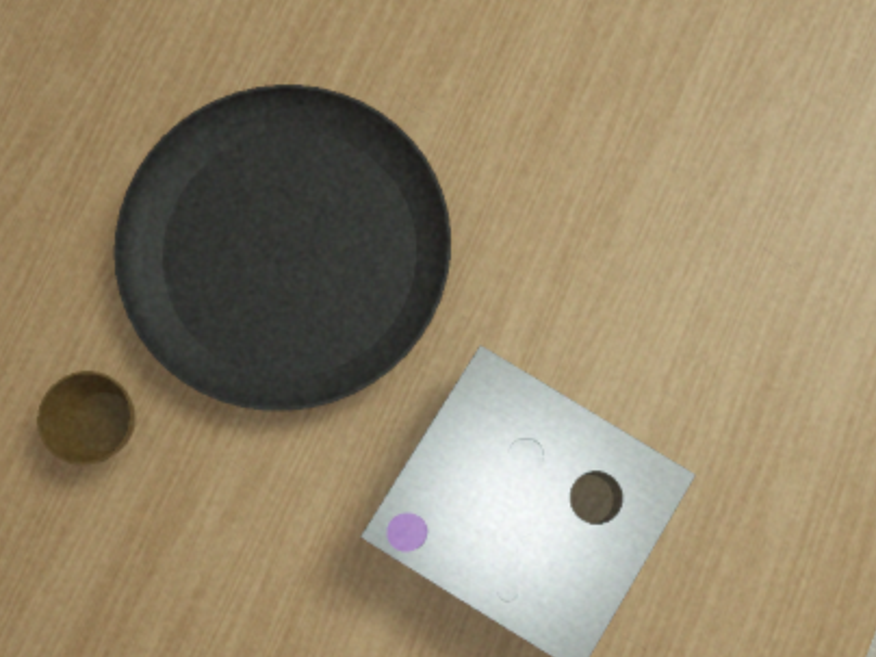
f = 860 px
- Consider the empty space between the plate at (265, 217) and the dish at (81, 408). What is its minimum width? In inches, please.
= 0.9
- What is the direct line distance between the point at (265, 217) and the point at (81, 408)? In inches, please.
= 5.9
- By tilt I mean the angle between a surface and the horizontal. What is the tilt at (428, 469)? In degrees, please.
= 0
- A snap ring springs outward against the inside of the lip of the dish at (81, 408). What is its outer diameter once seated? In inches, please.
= 1.9
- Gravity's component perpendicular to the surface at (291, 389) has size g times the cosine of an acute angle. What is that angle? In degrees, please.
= 26
